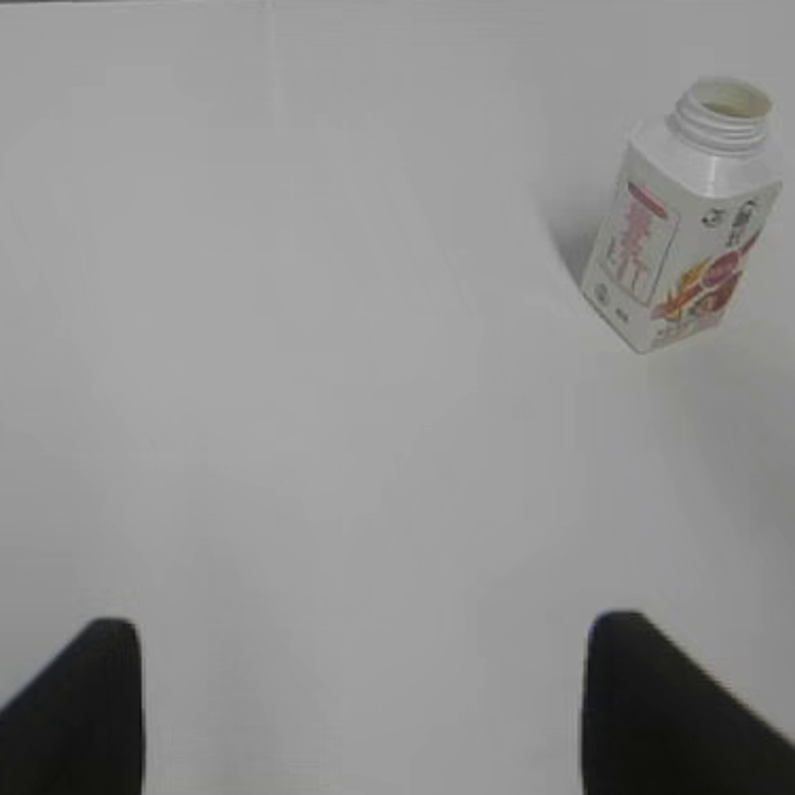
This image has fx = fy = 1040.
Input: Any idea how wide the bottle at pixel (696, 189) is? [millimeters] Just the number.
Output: 64
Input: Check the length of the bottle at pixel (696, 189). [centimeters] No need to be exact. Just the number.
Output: 13
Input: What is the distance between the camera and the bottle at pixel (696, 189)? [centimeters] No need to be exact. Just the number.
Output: 42
